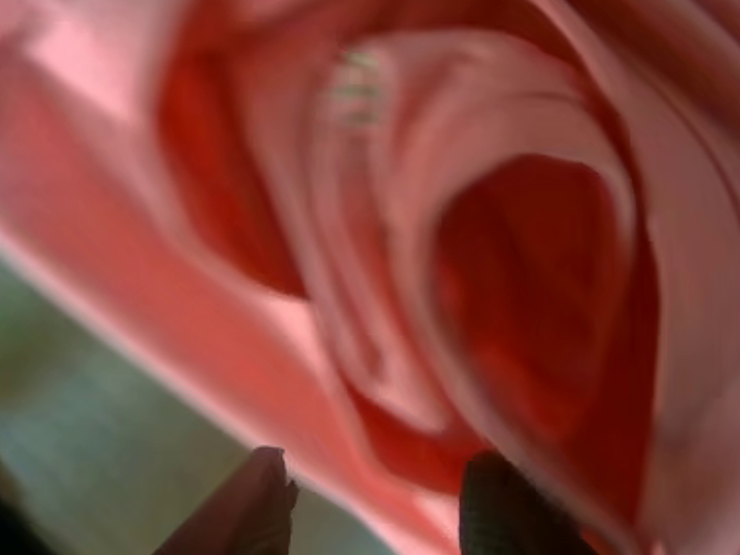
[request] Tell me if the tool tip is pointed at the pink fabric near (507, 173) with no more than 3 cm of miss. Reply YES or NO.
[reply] NO
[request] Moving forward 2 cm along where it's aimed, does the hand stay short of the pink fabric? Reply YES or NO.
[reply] YES
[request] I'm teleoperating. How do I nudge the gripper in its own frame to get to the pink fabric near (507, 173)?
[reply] right 2.3 cm, up 3.8 cm, forward 3.2 cm
